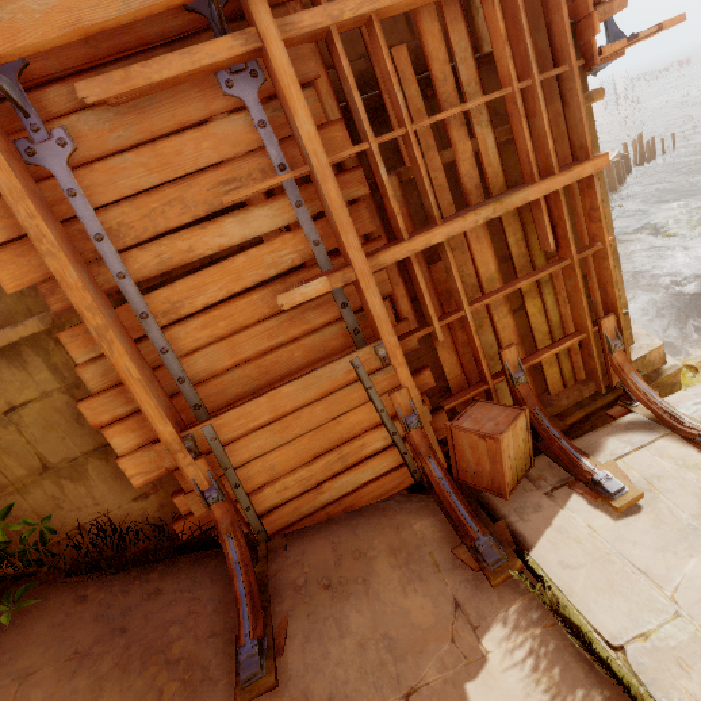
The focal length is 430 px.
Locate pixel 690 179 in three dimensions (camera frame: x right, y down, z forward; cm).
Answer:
(1920, -965, 2264)

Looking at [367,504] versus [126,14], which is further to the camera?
[367,504]

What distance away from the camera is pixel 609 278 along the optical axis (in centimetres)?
449

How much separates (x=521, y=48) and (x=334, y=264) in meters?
2.56

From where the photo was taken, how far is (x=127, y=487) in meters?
4.23

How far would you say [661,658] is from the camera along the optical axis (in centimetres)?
249

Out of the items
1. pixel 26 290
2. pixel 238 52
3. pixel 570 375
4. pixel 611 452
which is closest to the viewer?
pixel 238 52

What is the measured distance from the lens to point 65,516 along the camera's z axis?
4171mm

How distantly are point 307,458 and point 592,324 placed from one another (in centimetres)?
345

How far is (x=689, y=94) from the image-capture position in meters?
58.5

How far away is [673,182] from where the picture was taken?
76.9ft

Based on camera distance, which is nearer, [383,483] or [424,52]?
[424,52]

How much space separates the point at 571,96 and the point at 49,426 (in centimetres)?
557

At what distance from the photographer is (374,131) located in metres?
3.82

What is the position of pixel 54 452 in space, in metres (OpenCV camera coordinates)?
(-2.54, 0.87, 3.99)

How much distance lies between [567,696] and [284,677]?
69.6 inches

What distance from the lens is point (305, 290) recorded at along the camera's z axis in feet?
12.2

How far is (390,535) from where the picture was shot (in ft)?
12.9

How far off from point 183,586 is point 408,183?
163 inches

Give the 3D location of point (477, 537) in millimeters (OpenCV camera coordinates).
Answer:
(1034, 1507, 3508)

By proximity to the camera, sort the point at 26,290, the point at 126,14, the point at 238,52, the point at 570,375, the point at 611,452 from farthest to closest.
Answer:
the point at 570,375 → the point at 611,452 → the point at 26,290 → the point at 238,52 → the point at 126,14

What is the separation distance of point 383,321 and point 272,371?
113 cm

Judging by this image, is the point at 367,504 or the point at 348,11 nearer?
the point at 348,11
